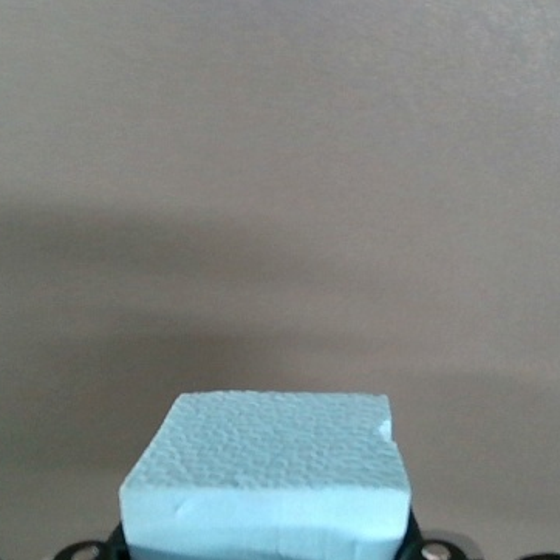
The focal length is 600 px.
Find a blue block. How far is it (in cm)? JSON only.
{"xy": [265, 500], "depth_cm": 11.1}
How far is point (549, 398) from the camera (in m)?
0.289
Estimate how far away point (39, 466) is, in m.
0.295
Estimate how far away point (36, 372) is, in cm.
28.1
